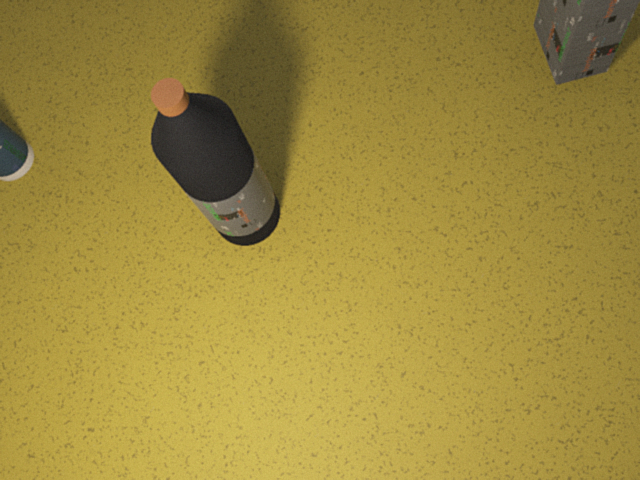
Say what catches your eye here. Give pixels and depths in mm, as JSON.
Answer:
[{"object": "bottle", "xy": [213, 163], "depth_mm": 690}]

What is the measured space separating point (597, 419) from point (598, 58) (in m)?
0.434

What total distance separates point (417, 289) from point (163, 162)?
1.136ft

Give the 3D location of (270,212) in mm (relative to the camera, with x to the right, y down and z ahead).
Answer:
(-60, -34, 872)

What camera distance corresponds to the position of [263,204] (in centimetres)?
83.8

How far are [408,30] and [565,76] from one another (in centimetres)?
21.8

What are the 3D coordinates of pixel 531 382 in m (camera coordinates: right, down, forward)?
(0.241, 0.162, 0.815)

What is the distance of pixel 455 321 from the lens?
2.780ft

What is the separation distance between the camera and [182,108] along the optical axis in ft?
2.097

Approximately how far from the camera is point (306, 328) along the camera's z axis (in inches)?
34.20

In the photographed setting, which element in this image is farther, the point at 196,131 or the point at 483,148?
the point at 483,148

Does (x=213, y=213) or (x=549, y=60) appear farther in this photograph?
(x=549, y=60)

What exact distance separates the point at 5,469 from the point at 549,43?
0.855 metres

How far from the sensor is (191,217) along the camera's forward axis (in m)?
0.935

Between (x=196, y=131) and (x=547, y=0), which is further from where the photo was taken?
(x=547, y=0)

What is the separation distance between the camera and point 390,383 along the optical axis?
835 millimetres

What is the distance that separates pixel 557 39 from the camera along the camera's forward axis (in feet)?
2.874

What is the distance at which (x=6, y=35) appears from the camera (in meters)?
1.068
